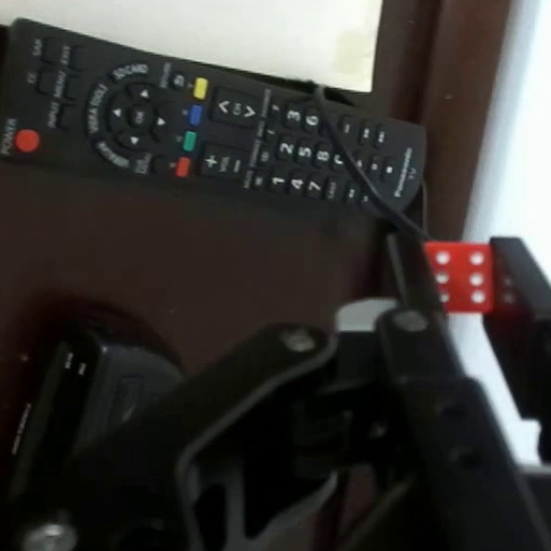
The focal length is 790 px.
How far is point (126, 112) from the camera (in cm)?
29.9
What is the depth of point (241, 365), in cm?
11.3
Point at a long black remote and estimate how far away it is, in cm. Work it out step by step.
Pixel: (114, 111)
Edge pixels: (200, 189), (221, 69)
Span in pixels = sqrt((221 - 200)^2 + (189 - 69)^2) = 122 px
Actual span ≈ 5.0 cm
Distance = focal length * actual span / span in pixels = 790 * 5.0 / 122 = 32.4 cm
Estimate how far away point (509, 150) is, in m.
0.450
